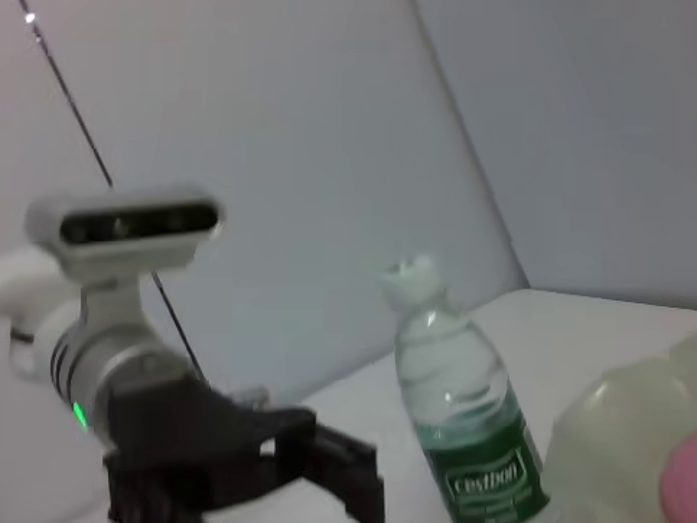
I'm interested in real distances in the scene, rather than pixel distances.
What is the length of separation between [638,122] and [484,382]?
33.0 centimetres

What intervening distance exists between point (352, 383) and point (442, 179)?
0.235 m

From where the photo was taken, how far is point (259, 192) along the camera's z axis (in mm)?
864

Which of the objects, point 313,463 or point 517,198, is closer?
point 313,463

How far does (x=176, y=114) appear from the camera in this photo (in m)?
0.831

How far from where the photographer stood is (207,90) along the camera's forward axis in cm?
84.0

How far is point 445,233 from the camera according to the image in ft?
3.073

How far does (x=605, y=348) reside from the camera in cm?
72.1

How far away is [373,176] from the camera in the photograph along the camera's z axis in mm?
904

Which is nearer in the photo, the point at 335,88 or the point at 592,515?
the point at 592,515

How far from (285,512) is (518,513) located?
24.5cm

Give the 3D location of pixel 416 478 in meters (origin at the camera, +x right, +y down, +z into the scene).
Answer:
(0.049, 0.156, 0.628)

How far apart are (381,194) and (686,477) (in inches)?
21.26

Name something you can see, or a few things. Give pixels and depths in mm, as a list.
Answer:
- bottle [468,438]: 457 mm

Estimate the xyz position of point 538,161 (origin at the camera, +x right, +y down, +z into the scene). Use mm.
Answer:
(181, -95, 834)

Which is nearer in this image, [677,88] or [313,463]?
[313,463]

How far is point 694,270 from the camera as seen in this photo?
0.719m

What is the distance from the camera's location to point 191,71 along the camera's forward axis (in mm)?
834
